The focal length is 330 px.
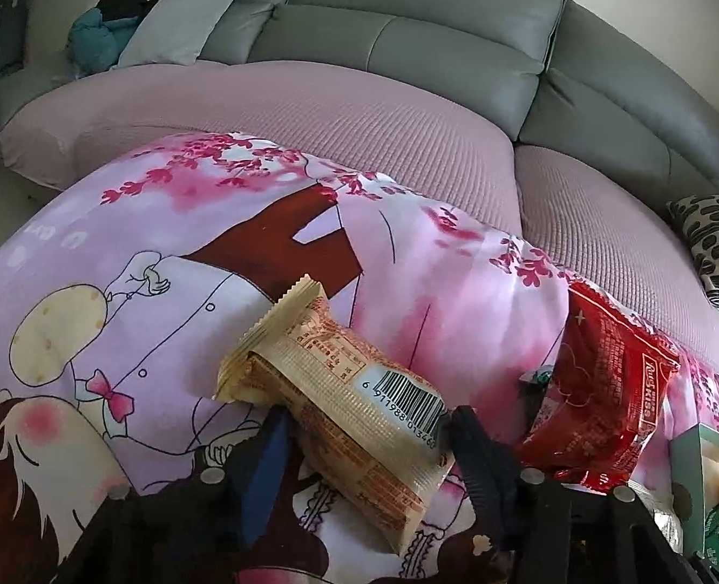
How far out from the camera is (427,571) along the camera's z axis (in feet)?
0.297

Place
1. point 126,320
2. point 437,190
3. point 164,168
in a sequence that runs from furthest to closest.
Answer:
point 437,190, point 164,168, point 126,320

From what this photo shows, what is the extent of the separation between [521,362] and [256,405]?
14.1 cm

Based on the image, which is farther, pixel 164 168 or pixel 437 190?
pixel 437 190

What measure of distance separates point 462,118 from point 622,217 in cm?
33.9

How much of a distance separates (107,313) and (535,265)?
0.279 metres

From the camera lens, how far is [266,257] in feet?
0.555

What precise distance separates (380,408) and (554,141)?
82.8cm

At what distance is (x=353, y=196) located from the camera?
0.238m

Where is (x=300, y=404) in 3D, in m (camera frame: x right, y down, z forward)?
(-0.020, 0.037, 0.104)

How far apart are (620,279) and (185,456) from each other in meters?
0.411

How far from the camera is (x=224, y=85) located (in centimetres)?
46.2

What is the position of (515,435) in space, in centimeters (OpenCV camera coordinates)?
(7.7, 6.9, 13.8)

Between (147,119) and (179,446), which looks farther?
(147,119)

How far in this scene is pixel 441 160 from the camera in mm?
363

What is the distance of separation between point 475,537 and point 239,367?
11.7cm

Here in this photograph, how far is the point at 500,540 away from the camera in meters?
0.056

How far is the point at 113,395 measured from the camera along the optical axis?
10.4 cm

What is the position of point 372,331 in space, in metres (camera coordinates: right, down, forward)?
(0.006, 0.018, 0.153)

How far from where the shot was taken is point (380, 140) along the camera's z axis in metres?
0.357

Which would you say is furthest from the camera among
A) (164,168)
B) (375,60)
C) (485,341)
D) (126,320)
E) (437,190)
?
(375,60)

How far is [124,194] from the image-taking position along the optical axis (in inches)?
7.63

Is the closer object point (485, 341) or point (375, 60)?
point (485, 341)
